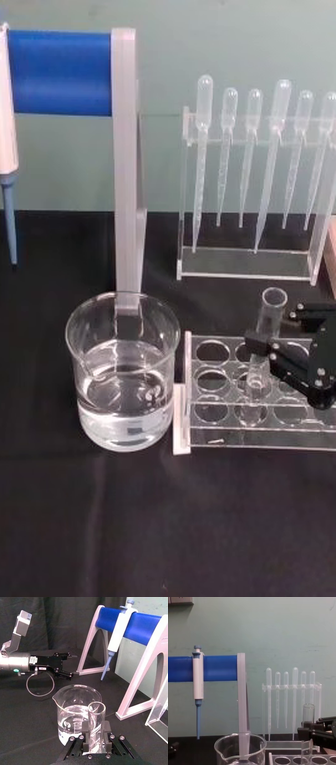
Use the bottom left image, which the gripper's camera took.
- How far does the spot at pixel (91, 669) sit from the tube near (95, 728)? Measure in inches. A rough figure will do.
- 20 in
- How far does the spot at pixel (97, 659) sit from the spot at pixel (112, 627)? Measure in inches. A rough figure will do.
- 23 in
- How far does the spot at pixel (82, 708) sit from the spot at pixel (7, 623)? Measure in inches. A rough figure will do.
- 25 in
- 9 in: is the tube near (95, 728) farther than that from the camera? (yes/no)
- no
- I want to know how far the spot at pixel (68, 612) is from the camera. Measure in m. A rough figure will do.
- 0.79 m
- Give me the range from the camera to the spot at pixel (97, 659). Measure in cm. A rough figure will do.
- 101 cm
